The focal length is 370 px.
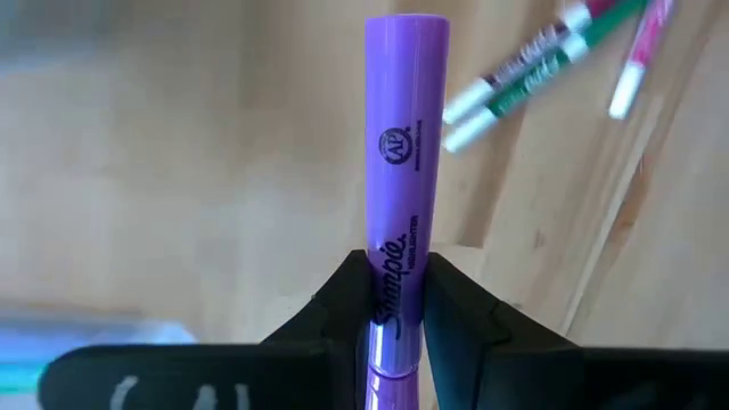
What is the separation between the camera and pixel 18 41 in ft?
0.555

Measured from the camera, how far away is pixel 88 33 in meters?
0.171

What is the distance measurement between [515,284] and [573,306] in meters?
0.052

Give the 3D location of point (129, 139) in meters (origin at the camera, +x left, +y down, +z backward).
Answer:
(0.123, -0.036, -0.189)

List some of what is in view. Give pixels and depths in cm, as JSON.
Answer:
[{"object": "purple marker", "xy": [404, 171], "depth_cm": 8.0}]

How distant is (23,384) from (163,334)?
72 mm

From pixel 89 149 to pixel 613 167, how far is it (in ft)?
0.990

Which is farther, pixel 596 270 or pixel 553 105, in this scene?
pixel 596 270

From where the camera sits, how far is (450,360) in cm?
7.4

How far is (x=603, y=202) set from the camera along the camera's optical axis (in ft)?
0.781

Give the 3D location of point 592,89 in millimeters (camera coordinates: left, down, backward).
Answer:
(-132, -69, -213)

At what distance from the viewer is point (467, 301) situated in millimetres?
74

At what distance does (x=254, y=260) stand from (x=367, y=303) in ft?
0.512

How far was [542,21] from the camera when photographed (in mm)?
197

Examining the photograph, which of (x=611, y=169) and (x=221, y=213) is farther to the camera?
(x=611, y=169)

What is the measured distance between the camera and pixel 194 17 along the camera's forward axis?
0.176m

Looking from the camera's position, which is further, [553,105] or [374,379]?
[553,105]

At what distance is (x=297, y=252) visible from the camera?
221mm
